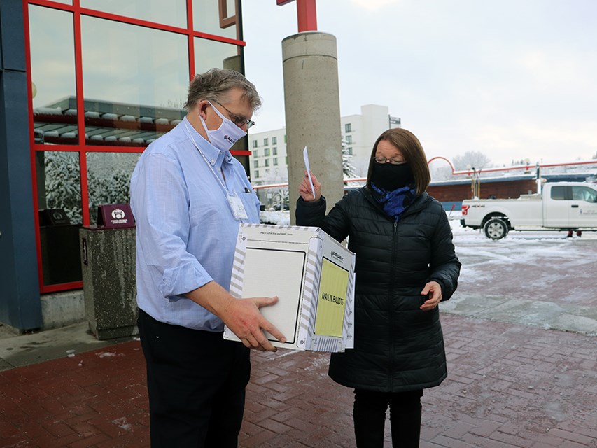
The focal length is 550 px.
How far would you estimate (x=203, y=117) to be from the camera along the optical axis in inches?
85.6

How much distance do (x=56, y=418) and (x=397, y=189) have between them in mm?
3009

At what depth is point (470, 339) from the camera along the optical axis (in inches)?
239

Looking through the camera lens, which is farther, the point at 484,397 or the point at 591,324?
the point at 591,324

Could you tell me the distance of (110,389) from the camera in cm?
452

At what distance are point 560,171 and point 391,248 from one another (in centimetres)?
5419

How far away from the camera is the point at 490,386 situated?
4.55 m

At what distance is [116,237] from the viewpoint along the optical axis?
6.01 m

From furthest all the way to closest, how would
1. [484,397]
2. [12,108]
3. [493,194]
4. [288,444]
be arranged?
[493,194] > [12,108] > [484,397] > [288,444]

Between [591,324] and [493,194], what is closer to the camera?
[591,324]

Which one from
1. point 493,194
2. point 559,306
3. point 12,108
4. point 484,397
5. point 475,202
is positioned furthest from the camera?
point 493,194

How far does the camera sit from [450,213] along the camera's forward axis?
114 feet

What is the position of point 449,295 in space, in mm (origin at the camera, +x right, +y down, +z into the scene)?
(732, 344, 2651)

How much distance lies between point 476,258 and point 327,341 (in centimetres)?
1187

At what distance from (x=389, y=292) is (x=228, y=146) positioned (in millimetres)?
1097

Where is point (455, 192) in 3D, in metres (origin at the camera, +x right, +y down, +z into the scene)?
(13.28, -2.64, 46.37)

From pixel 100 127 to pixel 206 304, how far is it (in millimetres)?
5908

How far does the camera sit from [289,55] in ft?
20.1

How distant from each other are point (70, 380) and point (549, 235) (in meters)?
17.7

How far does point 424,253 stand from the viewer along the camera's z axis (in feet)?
9.03

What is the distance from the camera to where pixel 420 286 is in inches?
109

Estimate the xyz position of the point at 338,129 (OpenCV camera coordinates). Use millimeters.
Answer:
(452, -1070, 6198)

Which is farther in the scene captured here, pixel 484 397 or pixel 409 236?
pixel 484 397
